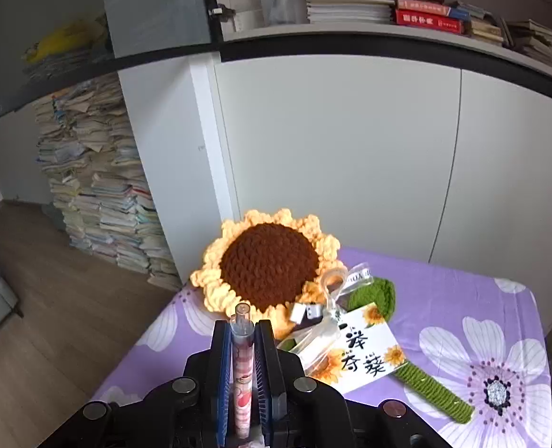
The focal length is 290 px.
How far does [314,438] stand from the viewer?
0.195 ft

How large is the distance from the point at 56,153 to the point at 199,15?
3.304 ft

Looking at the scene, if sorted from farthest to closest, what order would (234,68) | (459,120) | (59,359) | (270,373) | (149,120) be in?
(59,359)
(149,120)
(234,68)
(459,120)
(270,373)

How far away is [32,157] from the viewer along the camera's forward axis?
1757 mm

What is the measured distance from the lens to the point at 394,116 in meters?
0.530

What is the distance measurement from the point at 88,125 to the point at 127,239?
0.530 m

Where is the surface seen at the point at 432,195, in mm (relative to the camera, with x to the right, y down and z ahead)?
(351, -69, 586)

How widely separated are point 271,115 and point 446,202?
0.439 metres

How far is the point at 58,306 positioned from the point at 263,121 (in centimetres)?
125.5

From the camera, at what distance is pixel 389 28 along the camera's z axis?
1.467 ft

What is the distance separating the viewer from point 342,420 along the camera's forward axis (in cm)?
6.2

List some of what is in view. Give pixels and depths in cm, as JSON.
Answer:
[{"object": "red-and-white patterned pen", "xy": [242, 370], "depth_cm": 11.4}]

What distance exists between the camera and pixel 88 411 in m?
0.053

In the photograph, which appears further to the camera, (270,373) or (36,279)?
(36,279)

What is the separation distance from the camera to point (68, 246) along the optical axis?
148.1cm

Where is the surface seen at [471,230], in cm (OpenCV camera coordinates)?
(46.9, 0.4, 58.5)

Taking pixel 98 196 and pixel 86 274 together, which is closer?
pixel 98 196

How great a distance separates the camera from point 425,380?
10.22 inches
